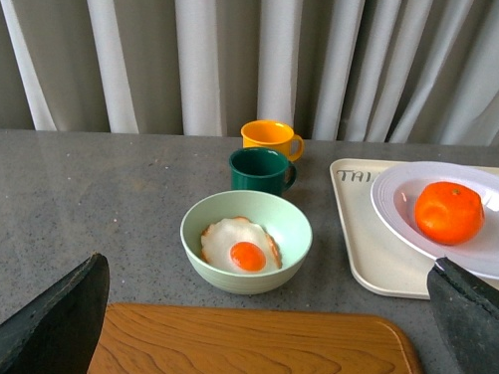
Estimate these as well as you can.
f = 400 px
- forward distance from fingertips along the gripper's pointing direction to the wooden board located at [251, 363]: 124 mm.
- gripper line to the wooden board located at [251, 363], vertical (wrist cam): 211 mm down.
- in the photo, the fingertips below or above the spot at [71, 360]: Above.
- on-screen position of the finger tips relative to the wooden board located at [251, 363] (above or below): Above.
